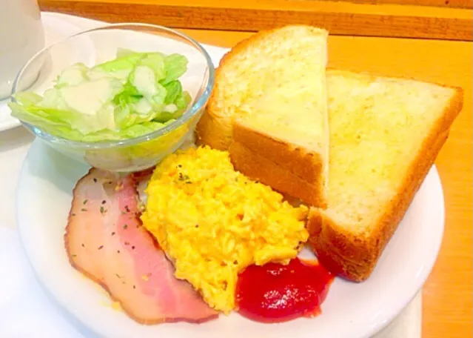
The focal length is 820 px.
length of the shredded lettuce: 9.2 cm
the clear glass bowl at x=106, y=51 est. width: 11.6 cm
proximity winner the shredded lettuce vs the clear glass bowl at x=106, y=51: the shredded lettuce
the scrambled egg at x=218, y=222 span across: 8.2 cm
